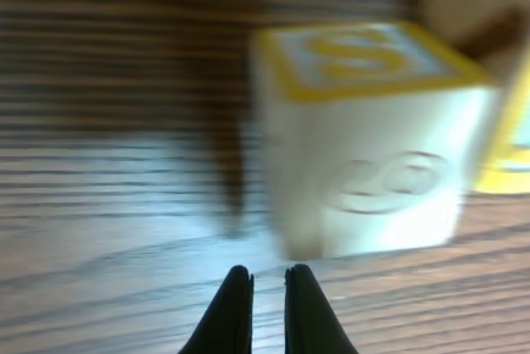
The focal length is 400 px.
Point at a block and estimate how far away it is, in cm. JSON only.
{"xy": [374, 100], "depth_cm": 5.2}
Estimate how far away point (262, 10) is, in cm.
7.1
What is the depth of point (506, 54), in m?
0.05
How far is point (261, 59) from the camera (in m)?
0.07
